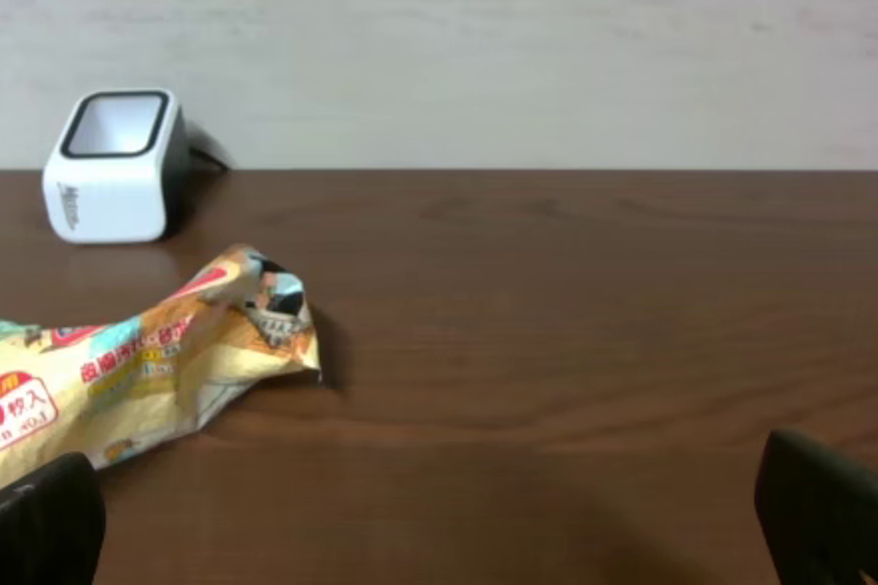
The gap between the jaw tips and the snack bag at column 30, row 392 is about 221 millimetres.
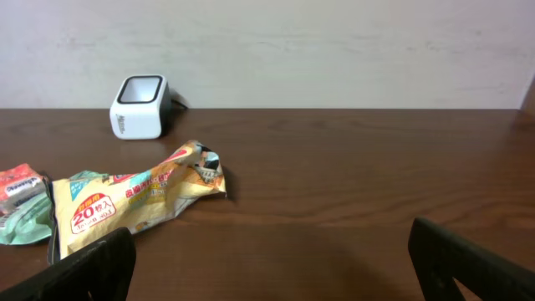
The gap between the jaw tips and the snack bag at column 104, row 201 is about 220 millimetres.
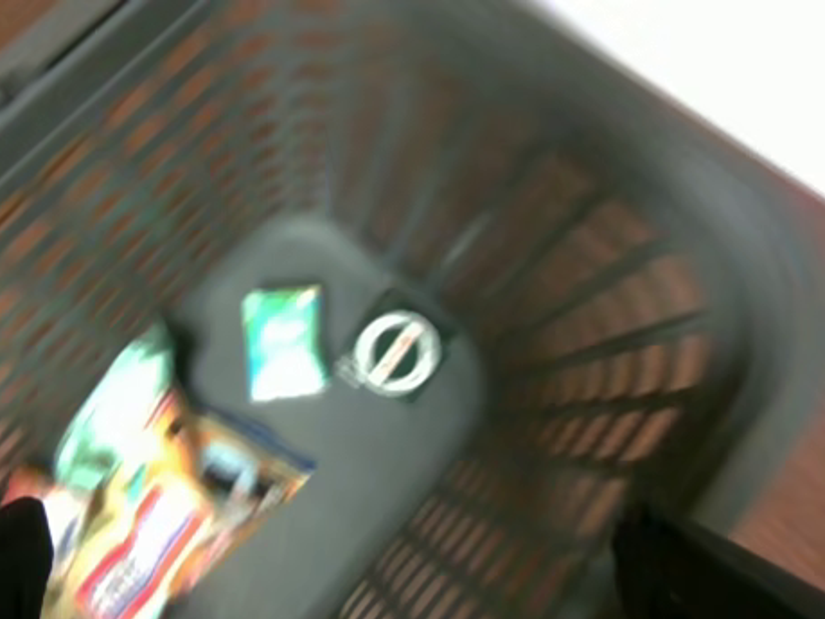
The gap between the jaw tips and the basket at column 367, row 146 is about 301 millimetres.
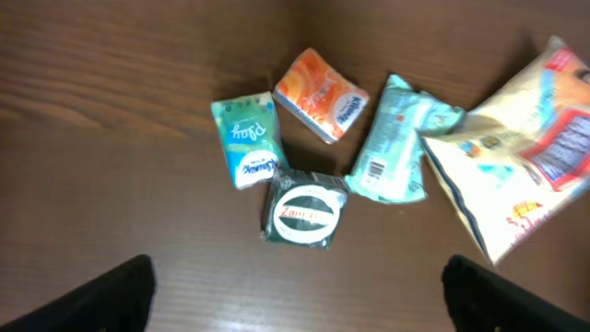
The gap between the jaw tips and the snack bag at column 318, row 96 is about 194 millimetres.
